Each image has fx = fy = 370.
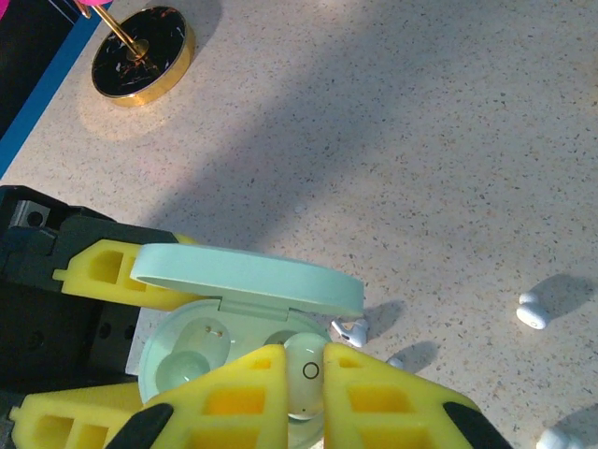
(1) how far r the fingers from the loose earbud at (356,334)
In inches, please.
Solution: 8.4 in
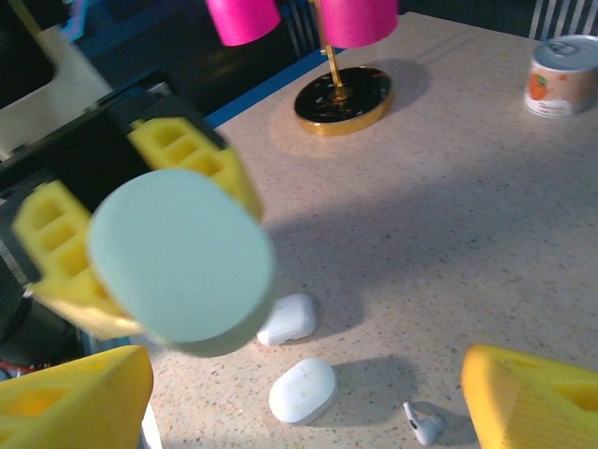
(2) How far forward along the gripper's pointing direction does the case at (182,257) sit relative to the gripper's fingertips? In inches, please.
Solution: 0.6 in
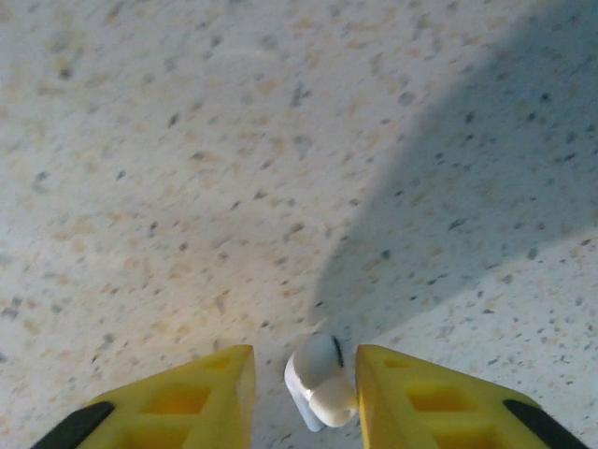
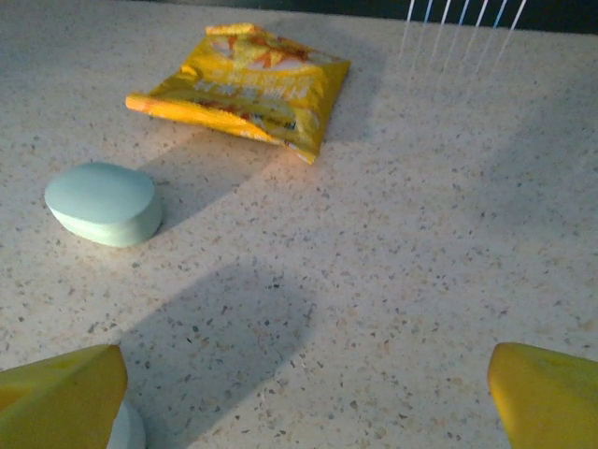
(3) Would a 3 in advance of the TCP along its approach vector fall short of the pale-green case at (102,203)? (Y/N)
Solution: Y
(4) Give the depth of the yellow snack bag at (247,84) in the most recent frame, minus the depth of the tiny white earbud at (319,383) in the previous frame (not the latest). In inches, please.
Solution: 7.2 in
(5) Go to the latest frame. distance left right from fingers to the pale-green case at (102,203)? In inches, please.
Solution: Left: 4.0 in
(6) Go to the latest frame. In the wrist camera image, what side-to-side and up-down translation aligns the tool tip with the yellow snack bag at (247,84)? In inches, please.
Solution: Left: 1.7 in, then up: 1.9 in
